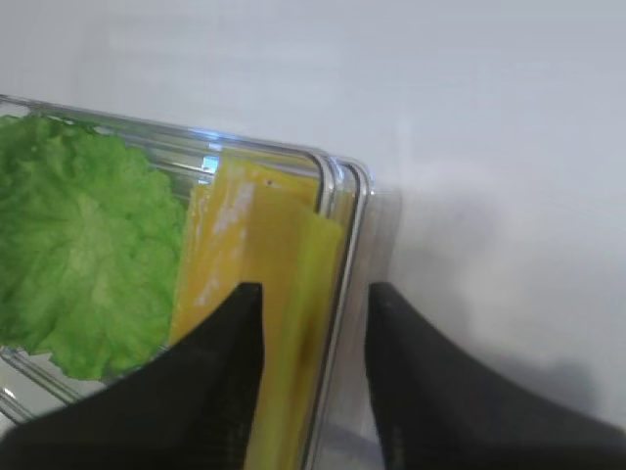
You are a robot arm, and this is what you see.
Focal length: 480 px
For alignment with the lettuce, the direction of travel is left.
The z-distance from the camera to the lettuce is 0.237 metres.
